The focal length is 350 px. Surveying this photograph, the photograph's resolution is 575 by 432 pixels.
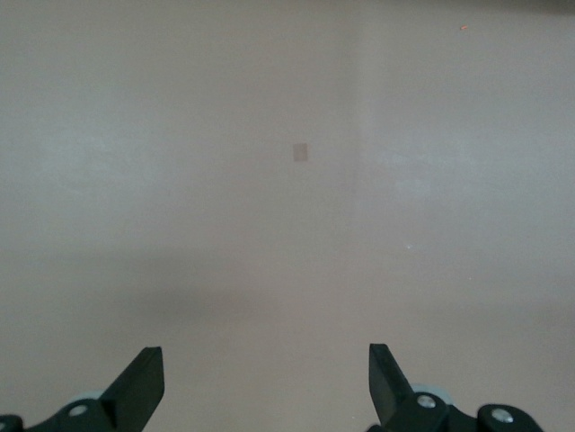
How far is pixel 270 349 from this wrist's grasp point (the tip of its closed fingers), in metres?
0.477

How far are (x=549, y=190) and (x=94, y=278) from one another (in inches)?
31.29

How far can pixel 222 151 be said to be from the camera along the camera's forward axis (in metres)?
0.590

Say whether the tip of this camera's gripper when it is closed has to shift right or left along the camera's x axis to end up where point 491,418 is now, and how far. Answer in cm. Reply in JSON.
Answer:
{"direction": "right", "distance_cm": 6.5}

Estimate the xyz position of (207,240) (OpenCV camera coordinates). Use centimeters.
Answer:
(-14.2, 3.6, 60.0)

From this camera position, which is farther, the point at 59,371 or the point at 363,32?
the point at 59,371

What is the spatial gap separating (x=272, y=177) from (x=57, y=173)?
1.226 ft

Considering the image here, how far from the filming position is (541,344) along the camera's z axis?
59.7cm

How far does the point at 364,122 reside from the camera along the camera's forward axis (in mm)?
582

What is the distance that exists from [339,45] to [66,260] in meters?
0.595

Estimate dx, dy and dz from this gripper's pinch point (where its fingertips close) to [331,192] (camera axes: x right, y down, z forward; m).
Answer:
(0.081, -0.109, 0.426)

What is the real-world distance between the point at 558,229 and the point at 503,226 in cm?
9.2

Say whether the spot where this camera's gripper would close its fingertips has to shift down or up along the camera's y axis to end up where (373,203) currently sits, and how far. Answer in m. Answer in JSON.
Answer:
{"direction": "up", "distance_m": 0.089}

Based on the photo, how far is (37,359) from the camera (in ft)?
2.027

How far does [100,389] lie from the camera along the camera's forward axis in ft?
2.032

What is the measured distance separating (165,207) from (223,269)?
5.72 inches

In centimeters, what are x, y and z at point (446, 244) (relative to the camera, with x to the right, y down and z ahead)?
(26.7, 4.2, 59.1)

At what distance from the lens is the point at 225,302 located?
1.990ft

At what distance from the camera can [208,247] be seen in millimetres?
601

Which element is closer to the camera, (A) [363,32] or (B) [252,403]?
(A) [363,32]

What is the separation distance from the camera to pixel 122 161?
59.4cm

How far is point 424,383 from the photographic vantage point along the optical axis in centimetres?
60.7

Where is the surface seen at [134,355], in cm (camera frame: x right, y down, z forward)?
(-27.7, 24.2, 61.5)

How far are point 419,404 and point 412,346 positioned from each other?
55.6cm

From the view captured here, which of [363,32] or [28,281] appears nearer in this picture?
[363,32]
